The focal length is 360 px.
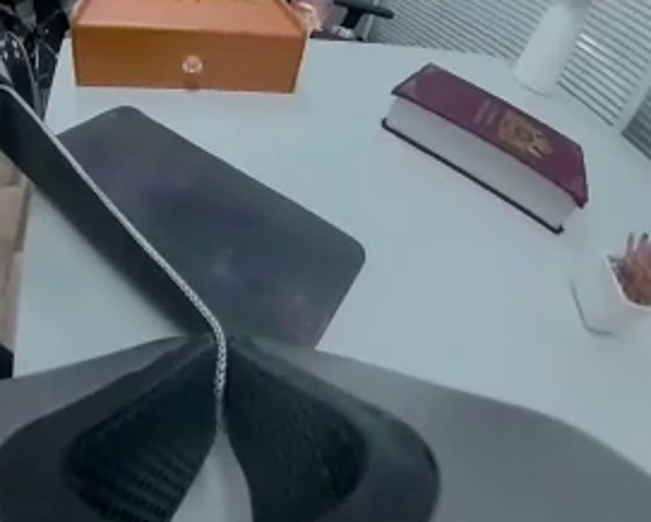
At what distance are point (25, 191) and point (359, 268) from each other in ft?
4.106

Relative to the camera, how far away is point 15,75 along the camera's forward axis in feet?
2.754

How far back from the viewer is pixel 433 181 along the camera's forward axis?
0.352m

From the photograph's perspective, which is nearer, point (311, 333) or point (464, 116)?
point (311, 333)

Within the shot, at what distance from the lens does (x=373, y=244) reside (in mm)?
278

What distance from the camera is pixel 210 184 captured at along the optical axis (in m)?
0.257

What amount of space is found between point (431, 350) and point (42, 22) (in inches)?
61.88

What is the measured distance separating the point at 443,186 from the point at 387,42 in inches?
52.09

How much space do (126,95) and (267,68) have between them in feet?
0.503

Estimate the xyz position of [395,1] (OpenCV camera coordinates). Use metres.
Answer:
(0.341, -1.024, 1.260)

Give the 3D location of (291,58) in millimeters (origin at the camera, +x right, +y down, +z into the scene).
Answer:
(-28, -210, 343)

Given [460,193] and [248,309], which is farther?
[460,193]

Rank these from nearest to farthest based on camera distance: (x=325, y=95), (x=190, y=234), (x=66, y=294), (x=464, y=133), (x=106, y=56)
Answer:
(x=66, y=294), (x=190, y=234), (x=106, y=56), (x=464, y=133), (x=325, y=95)

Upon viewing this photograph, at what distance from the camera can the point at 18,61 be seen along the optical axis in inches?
32.14

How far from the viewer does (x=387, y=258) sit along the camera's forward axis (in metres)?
0.275

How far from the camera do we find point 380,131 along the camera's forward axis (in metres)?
0.380

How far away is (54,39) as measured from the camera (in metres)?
0.946

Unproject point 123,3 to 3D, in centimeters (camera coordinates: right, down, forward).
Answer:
(-20.8, -26.9, 27.8)

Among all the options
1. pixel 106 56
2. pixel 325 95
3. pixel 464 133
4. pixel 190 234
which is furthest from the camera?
pixel 325 95

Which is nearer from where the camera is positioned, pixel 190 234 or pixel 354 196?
pixel 190 234

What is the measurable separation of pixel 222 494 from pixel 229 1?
46.7 centimetres

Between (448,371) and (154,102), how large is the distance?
330 millimetres

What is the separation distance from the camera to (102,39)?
251 millimetres
